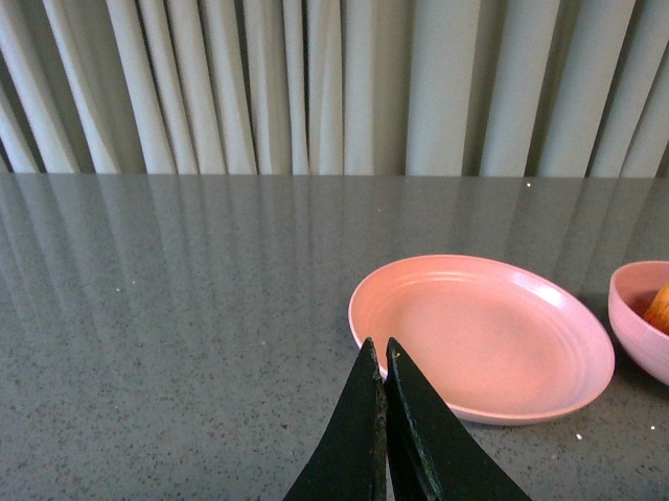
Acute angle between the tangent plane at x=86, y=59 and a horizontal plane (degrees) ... 85°
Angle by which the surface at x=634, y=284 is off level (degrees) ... 64°
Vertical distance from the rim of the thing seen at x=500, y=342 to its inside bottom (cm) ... 2.5 centimeters
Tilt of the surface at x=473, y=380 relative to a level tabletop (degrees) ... 1°
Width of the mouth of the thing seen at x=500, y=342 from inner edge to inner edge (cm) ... 18.3 centimeters
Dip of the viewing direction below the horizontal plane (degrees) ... 28°
